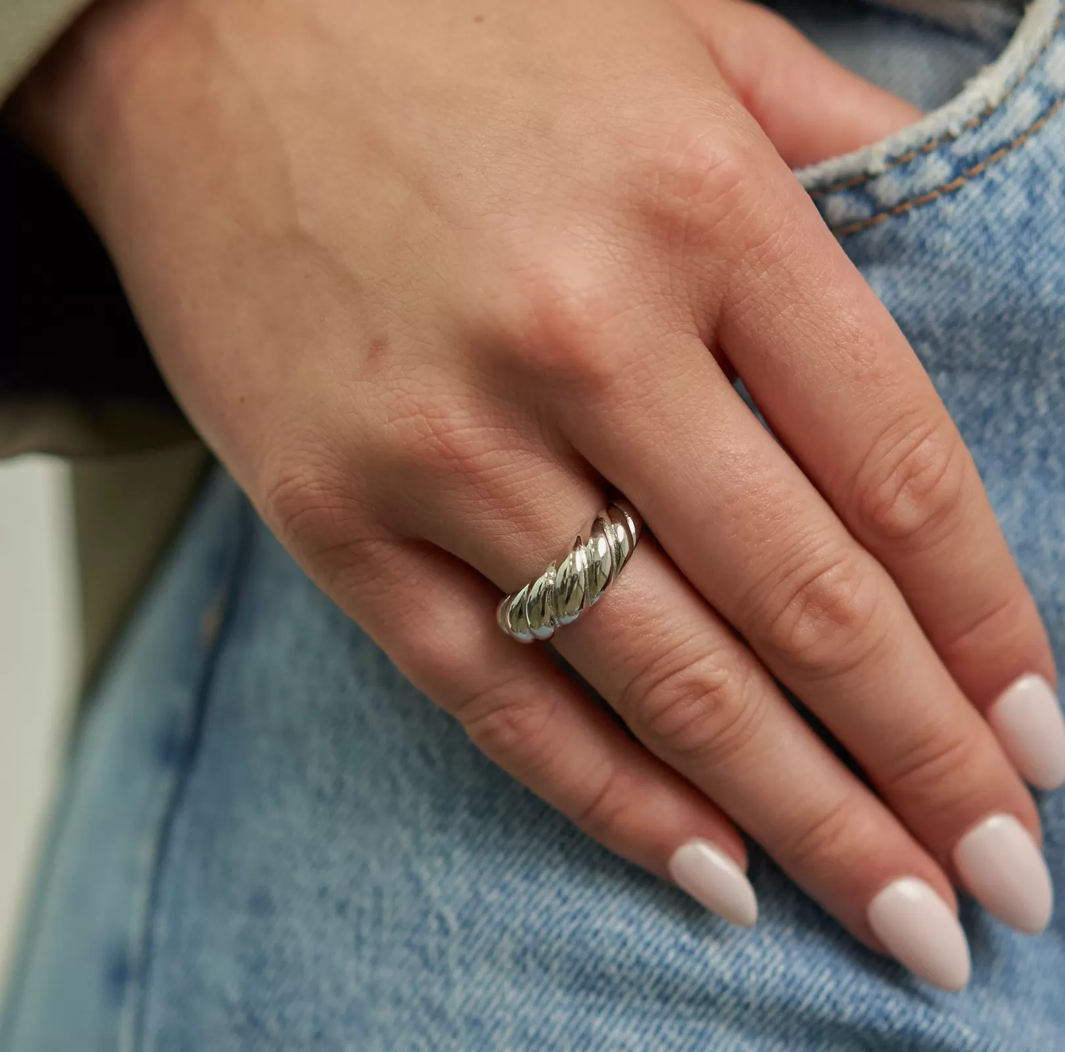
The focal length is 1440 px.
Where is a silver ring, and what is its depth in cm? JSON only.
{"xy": [573, 578], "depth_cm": 16.3}
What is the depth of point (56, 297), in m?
0.218
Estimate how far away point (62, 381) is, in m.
0.218
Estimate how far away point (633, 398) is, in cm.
16.0
